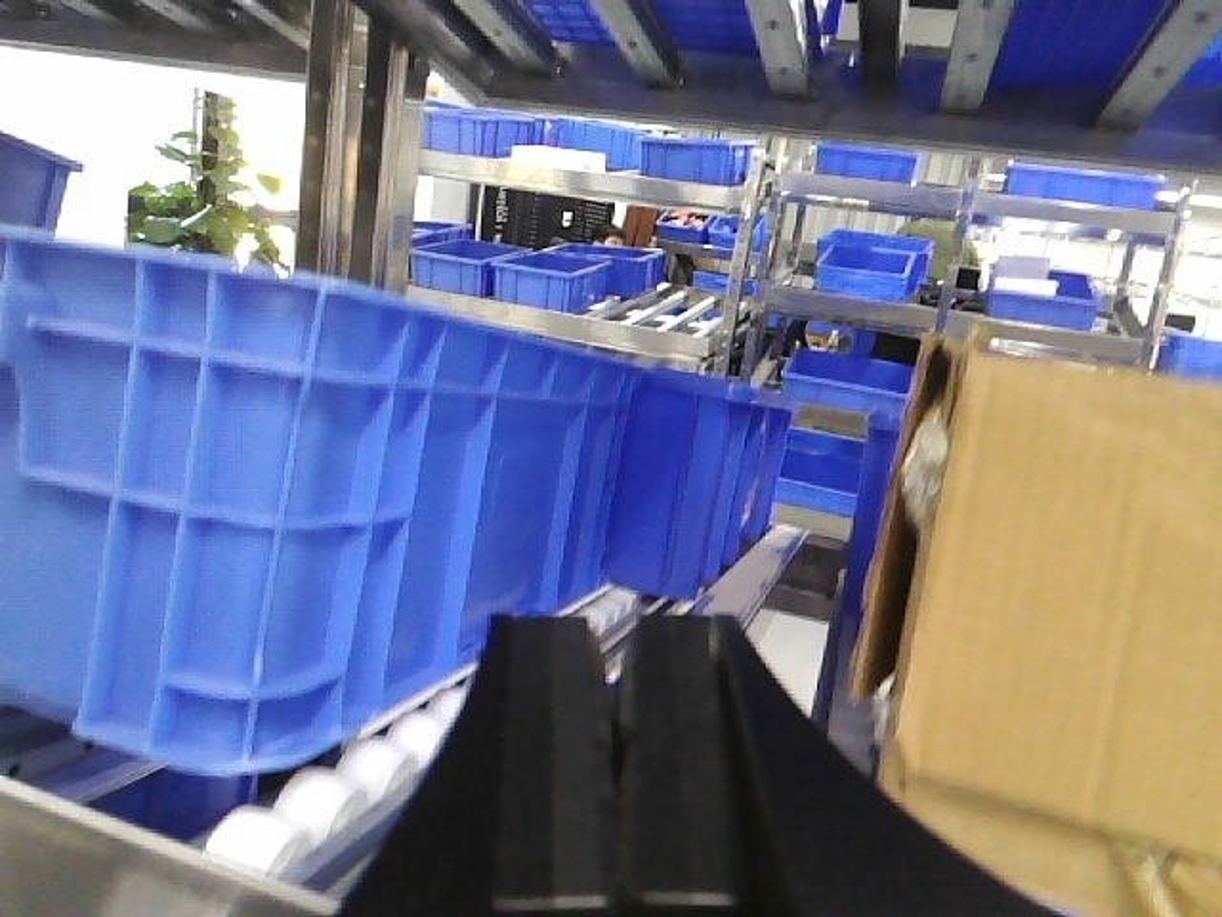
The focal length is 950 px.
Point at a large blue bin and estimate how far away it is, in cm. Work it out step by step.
Location: (281, 488)
Edges: (234, 772), (324, 279)
Size in pixels = √((324 − 234)² + (772 − 279)²) = 501 px
Real size ≈ 15.6 cm
Distance = focal length × real size / size in pixels = 950 × 15.6 / 501 = 29.6 cm
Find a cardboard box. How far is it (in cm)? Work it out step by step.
Location: (1045, 625)
Edges: (1030, 811), (1099, 367)
Size in pixels = √((1099 − 1030)² + (811 − 367)²) = 449 px
Real size ≈ 15.5 cm
Distance = focal length × real size / size in pixels = 950 × 15.5 / 449 = 32.8 cm
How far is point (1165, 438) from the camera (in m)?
0.318
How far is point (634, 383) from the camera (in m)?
0.650
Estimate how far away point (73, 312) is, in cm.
31.2
